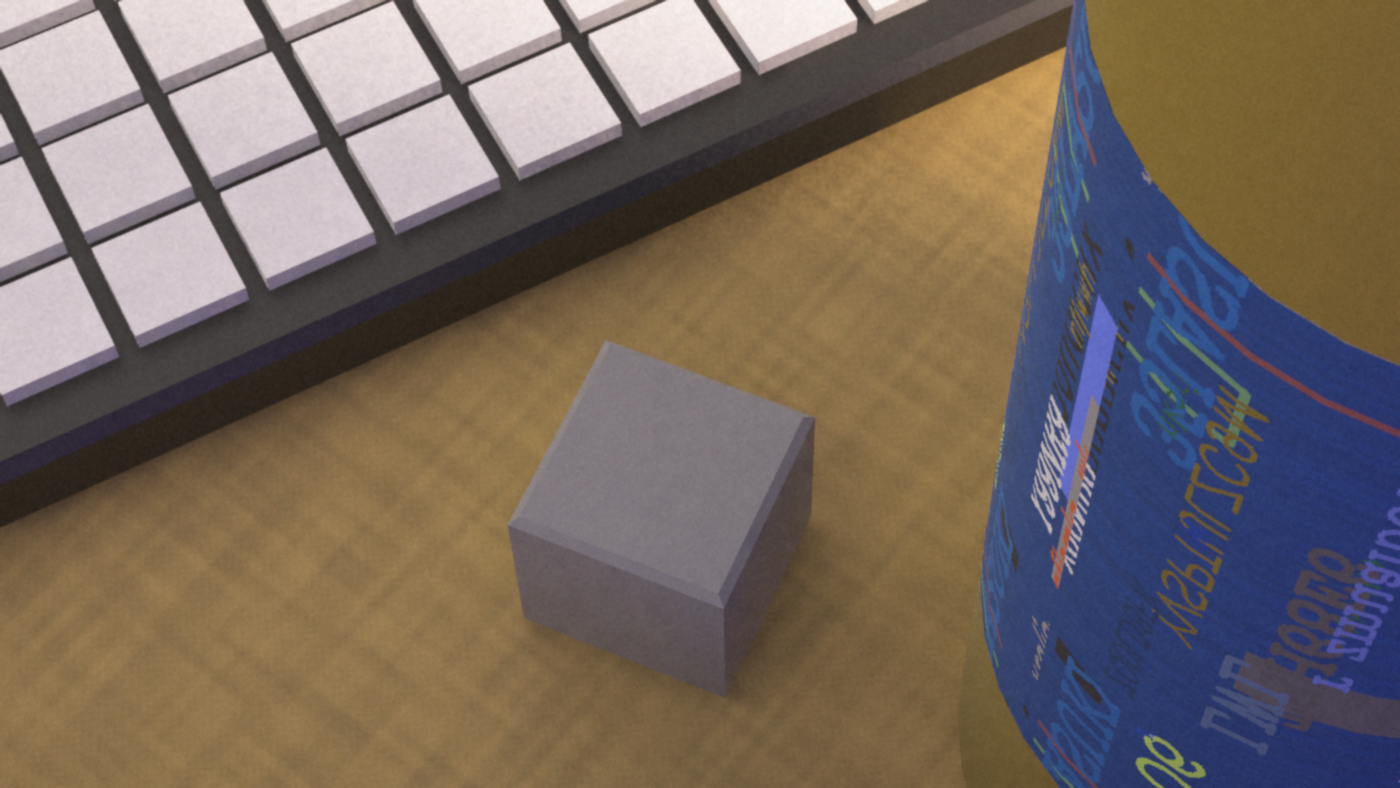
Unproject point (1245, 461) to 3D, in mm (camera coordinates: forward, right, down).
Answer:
(217, 45, 6)

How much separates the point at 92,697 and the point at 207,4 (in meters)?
0.103

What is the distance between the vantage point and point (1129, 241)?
0.698ft

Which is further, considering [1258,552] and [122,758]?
[122,758]

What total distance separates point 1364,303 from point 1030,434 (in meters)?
0.071

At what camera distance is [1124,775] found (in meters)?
0.279

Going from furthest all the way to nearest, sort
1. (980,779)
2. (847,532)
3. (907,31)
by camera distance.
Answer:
(907,31)
(847,532)
(980,779)

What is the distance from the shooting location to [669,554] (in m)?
0.323

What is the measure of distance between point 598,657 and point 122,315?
80mm

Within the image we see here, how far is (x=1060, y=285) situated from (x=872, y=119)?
15.3 cm

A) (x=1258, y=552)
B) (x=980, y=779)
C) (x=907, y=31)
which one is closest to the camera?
(x=1258, y=552)

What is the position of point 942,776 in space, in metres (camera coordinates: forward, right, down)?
(0.339, 0.031, 0.049)

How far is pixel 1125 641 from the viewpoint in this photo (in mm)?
257

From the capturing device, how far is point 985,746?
0.319m

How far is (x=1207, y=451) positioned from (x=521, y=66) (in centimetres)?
17.7

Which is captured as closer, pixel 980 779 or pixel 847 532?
pixel 980 779

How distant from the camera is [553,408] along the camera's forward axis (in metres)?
0.368

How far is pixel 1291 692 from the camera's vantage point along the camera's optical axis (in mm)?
244

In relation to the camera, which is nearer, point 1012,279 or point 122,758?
point 122,758

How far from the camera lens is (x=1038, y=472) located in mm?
259

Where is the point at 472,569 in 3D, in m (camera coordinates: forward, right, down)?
(0.355, -0.030, 0.024)

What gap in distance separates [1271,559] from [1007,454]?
53 mm

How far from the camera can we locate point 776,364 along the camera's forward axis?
0.371m
